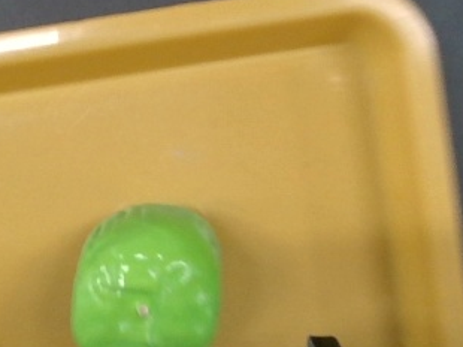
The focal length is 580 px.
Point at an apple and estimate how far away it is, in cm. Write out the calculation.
Location: (147, 290)
Endpoints: (73, 286), (220, 299)
Size in pixels = sqrt((220 - 73)^2 + (299 - 286)^2) = 148 px
Actual size ≈ 5.6 cm
Depth = focal length * actual size / size in pixels = 580 * 5.6 / 148 = 21.9 cm
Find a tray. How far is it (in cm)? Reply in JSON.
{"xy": [309, 136], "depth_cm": 28.2}
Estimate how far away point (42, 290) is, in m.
0.284
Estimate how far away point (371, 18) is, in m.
0.259
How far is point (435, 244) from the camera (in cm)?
25.7
